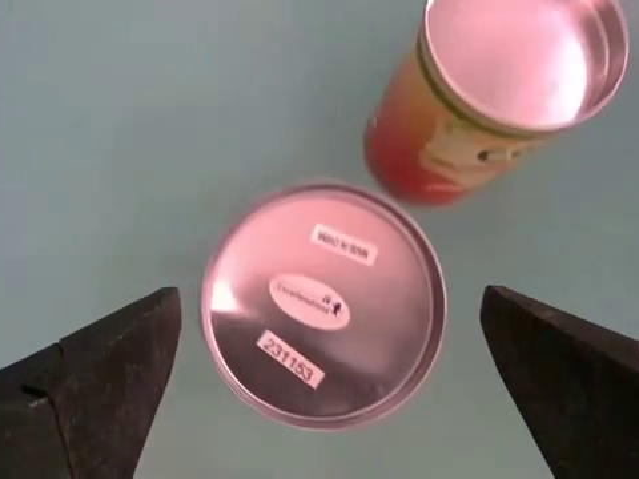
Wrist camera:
Seen from the camera, of the point at 398,322 and the point at 633,35 the further one is the point at 633,35.
Measured in 3D, the distance from the point at 633,35 to the point at 630,162 is 8.2 centimeters.
Between the point at 630,162 and the point at 499,290, the one that lies farther from the camera is the point at 630,162.
The range from the camera to the point at 281,361 is 11.9 centimeters.
